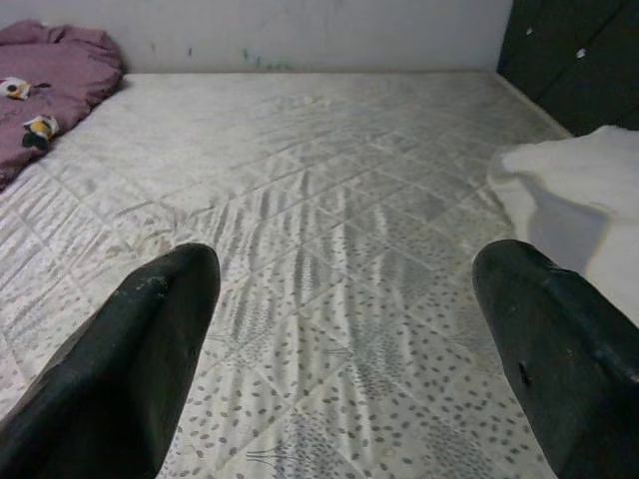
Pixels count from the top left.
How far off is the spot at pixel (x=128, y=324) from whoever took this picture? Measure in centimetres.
6.4 cm
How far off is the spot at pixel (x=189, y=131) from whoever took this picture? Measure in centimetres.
97.3 cm
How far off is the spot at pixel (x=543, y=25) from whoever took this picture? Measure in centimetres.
104.9 cm
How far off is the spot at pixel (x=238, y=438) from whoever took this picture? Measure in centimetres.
40.1 cm
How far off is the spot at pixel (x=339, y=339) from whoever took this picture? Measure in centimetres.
49.6 cm
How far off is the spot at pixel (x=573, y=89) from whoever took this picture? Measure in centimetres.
93.7 cm
